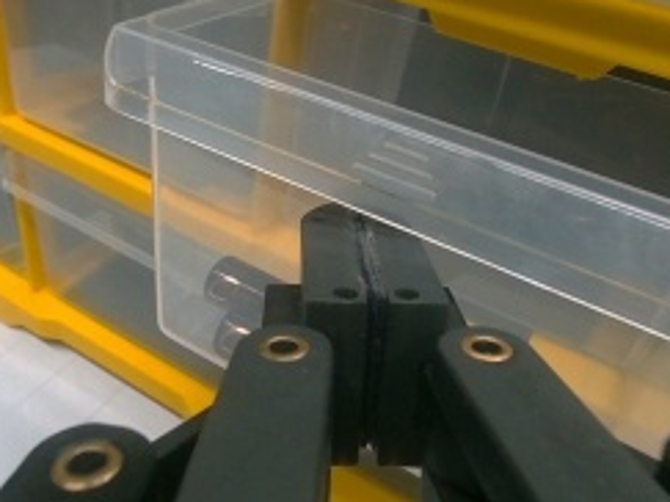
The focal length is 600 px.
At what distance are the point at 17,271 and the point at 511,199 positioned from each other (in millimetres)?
276

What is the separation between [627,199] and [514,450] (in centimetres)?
3.9

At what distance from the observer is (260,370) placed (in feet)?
0.23

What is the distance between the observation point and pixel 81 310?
0.924ft

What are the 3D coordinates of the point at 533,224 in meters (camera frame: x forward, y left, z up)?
(0.085, -0.028, 0.004)

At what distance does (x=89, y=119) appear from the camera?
21.1 cm

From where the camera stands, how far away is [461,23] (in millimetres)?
135

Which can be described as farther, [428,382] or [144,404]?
[144,404]

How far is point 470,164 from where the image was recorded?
0.09 m

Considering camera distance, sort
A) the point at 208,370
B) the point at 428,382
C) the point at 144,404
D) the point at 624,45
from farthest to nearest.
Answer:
the point at 144,404, the point at 208,370, the point at 624,45, the point at 428,382

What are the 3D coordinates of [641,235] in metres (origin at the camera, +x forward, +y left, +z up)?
(0.079, -0.039, 0.002)

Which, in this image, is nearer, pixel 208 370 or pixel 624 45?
pixel 624 45

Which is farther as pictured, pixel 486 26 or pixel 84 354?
pixel 84 354

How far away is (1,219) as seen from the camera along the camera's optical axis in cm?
27.6

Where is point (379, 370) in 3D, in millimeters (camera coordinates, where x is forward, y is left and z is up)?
(85, -6, -17)

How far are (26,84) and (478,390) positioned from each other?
8.43 inches

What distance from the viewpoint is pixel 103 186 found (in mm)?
214

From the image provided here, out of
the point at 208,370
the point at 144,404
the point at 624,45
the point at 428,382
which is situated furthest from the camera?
the point at 144,404

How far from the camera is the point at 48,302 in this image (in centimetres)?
28.5

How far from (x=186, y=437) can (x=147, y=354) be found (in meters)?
0.21

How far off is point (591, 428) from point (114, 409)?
0.25 m

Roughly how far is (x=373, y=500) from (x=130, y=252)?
13.0 centimetres

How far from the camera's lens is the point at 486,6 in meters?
0.13
